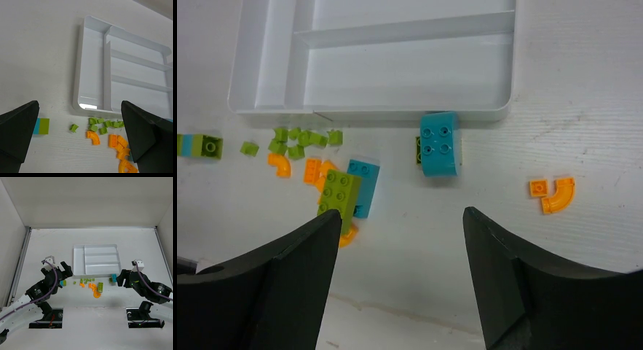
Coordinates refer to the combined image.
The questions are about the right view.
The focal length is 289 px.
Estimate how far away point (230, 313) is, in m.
0.060
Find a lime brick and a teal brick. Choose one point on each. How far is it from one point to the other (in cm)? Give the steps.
Lime brick: pixel (340, 191), depth ~ 28.9 cm
Teal brick: pixel (439, 143), depth ~ 26.5 cm
Offset across the image ~ 10.7 cm
Depth offset = 28.9 - 26.5 = 2.4 cm
Total distance = sqrt(offset across the image**2 + depth offset**2) = sqrt(10.7**2 + 2.4**2) = 11.0 cm
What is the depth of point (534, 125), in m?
0.297
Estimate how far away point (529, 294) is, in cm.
6.6
